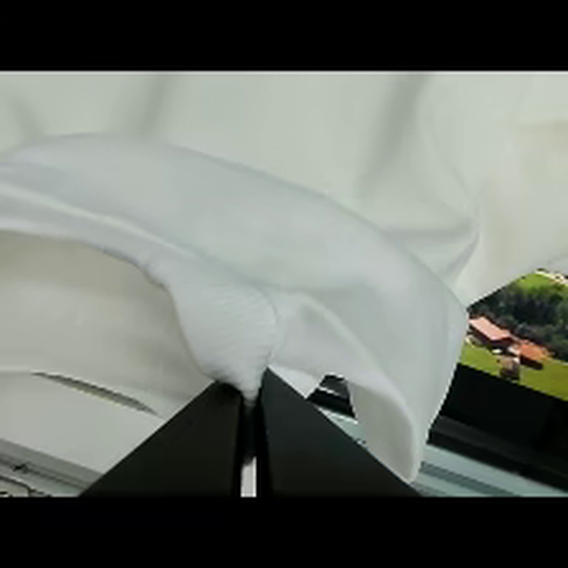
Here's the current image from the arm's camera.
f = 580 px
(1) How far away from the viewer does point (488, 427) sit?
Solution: approx. 439 mm
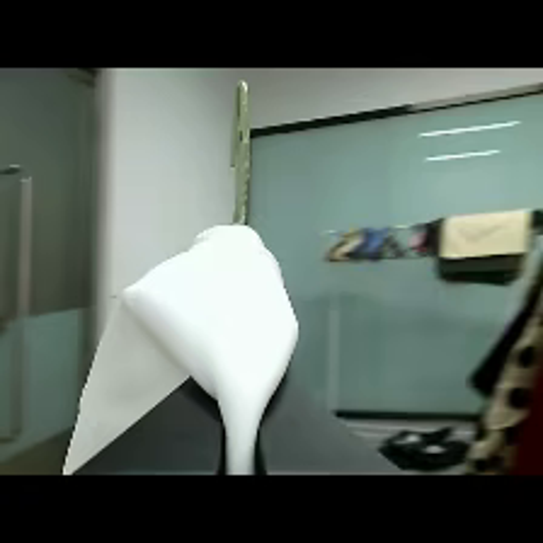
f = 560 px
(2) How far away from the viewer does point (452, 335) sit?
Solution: approx. 2941 mm
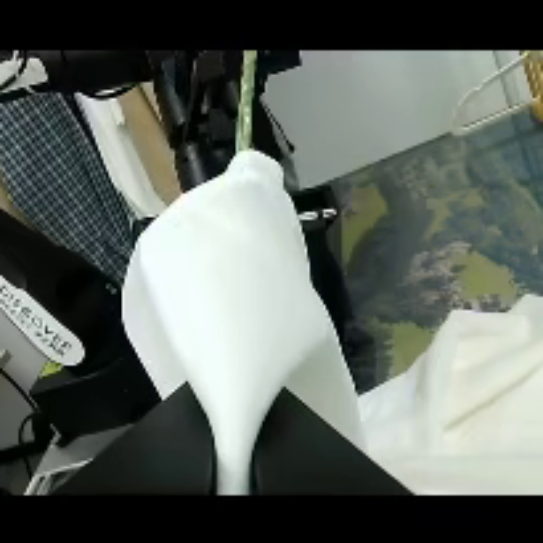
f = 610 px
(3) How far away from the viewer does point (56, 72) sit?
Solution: approx. 616 mm
